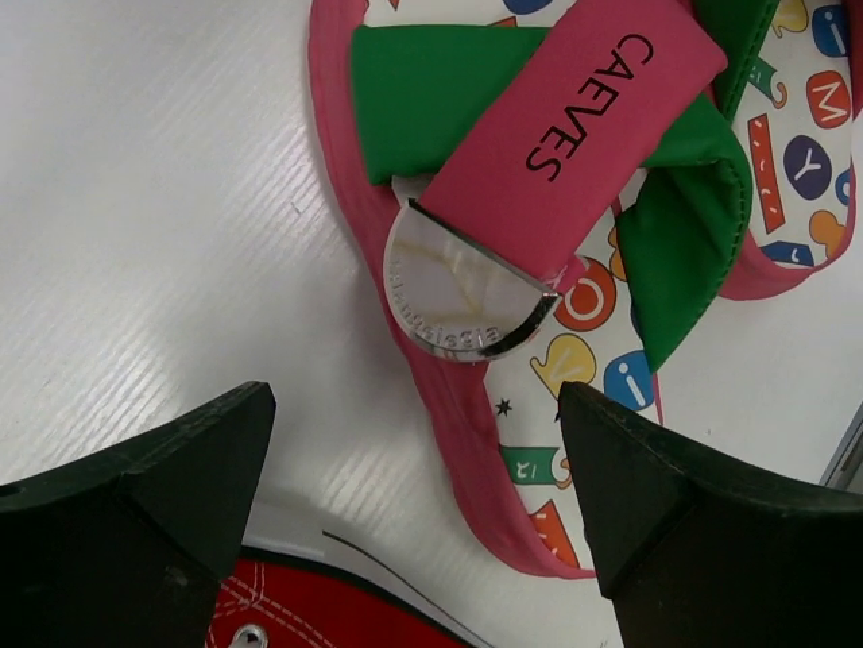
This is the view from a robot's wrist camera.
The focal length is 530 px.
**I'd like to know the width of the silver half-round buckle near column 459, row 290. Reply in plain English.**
The estimated width of the silver half-round buckle near column 459, row 290 is 0.032 m.

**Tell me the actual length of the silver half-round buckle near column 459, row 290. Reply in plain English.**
The longest side of the silver half-round buckle near column 459, row 290 is approximately 0.047 m.

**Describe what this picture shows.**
Two black gripper fingers reach over a pale surface toward a pink-edged fabric item printed with colorful letters and shapes, with green flaps, a pink strap and a shiny metal half-round piece, while part of a red stitched item shows at the bottom.

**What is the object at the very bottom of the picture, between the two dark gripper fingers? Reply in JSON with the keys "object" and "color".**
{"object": "stitched item with a metal eyelet, possibly a shoe", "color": "red"}

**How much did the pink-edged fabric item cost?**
I can't tell its price from the photo.

